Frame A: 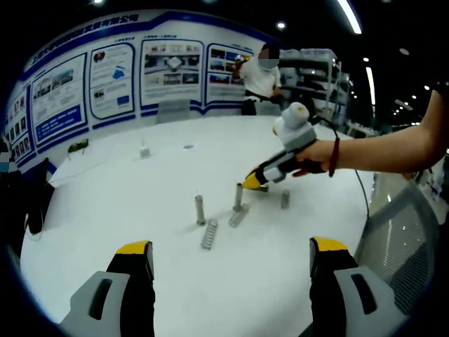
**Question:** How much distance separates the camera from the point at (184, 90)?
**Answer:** Its depth is about 195.1 cm.

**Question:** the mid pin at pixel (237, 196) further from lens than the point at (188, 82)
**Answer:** No

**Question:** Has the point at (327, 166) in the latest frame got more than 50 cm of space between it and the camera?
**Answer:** No

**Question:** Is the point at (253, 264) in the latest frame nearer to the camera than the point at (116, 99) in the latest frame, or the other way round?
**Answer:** The point at (253, 264) in the latest frame, I think.

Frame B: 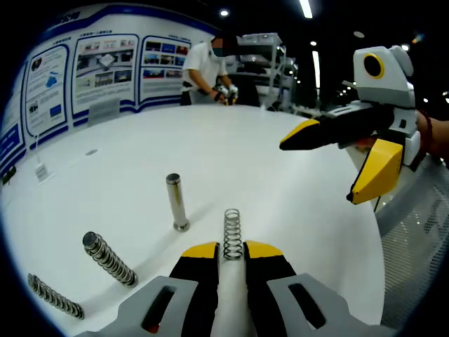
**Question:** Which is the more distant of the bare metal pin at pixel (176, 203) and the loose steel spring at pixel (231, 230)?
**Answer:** Farther: the loose steel spring

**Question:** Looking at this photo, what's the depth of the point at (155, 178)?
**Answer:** I'd say 20.5 cm.

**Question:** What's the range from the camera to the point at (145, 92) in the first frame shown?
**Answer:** It's 163.0 cm away.

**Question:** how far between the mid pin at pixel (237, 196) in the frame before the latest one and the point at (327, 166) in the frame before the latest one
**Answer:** roughly 17.5 cm

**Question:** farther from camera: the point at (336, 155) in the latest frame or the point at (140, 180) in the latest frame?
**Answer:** Looks like the point at (336, 155) in the latest frame.

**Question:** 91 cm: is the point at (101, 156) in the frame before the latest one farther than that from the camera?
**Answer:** No

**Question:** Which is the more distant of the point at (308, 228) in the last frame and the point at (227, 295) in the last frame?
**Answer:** The point at (308, 228) in the last frame sits farther back.

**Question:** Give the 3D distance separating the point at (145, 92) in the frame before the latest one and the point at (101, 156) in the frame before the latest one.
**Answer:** They're about 165.8 cm apart.

